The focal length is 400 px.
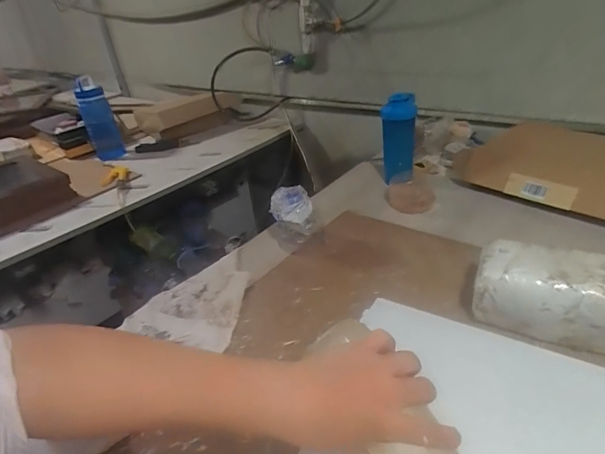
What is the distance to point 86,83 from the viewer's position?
1629 mm

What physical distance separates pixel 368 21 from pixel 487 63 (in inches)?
15.45

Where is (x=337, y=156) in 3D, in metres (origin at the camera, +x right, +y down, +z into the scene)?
(0.155, -0.306, 1.766)

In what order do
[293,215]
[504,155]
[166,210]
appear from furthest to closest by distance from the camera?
[166,210]
[504,155]
[293,215]

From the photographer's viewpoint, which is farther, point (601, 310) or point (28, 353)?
point (601, 310)

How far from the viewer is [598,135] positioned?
0.946 m

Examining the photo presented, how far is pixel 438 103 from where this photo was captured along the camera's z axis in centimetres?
132.6

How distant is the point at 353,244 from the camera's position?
2.744 ft

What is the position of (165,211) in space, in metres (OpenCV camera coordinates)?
(-0.508, -0.057, 1.515)

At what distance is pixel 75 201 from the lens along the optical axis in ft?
4.502

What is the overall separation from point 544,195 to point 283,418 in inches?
31.90

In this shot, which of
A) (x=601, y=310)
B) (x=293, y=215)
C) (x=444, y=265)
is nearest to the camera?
(x=601, y=310)

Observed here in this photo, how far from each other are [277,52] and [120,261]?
102.7 centimetres

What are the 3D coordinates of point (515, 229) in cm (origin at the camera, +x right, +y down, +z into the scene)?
(44.9, 0.7, 83.7)

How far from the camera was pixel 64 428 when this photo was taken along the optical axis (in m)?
0.271

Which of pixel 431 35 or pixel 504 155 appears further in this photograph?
pixel 431 35

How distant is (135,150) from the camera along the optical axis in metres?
1.828

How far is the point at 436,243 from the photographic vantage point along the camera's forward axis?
0.813 meters

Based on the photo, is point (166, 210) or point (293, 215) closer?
point (293, 215)

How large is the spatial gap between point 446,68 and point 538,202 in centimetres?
60.7

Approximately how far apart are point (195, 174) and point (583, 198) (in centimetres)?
114.3

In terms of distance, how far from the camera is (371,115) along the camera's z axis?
5.349 feet

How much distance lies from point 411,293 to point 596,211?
1.455 feet
